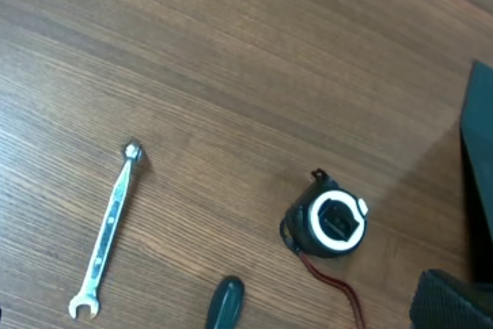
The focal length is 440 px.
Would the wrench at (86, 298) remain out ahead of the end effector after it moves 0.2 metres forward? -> No.
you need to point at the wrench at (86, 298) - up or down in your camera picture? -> Down.
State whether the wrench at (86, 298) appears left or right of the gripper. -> Left.
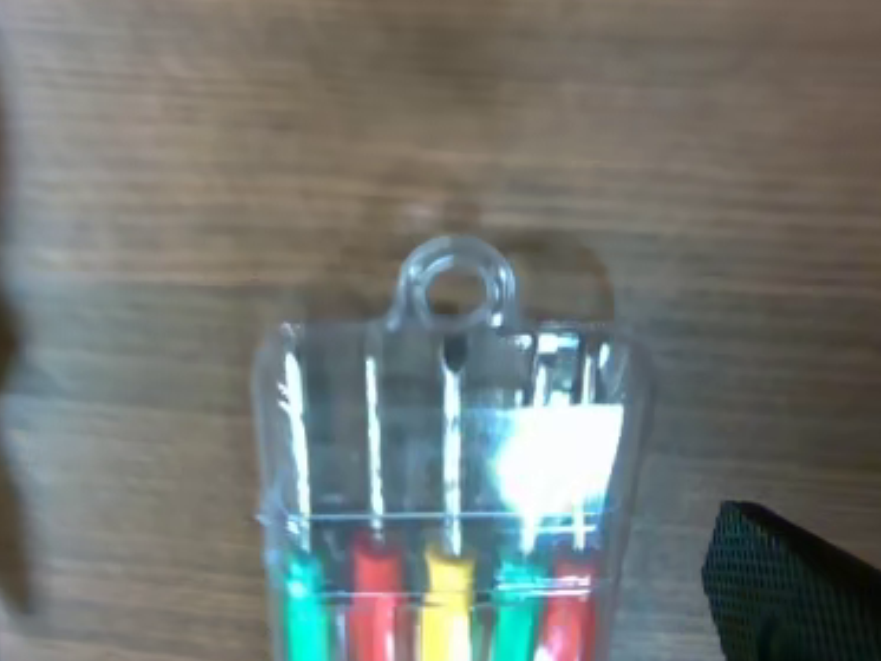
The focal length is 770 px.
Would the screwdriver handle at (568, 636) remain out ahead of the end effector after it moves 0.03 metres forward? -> Yes.
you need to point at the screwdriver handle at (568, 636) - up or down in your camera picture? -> Down.
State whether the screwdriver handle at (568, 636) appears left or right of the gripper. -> Right.
